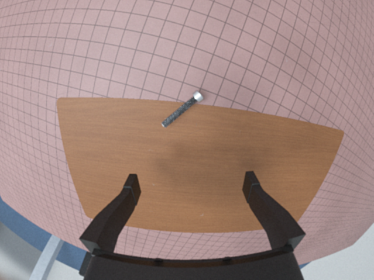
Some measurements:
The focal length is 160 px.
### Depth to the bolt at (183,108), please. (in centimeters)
~16.3 centimeters

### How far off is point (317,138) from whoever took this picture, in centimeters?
~19.1 centimeters

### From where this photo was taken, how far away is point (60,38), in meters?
~0.129 meters

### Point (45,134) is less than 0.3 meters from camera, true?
Yes

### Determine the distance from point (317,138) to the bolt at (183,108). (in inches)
~7.9 inches

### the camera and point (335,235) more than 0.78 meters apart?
No

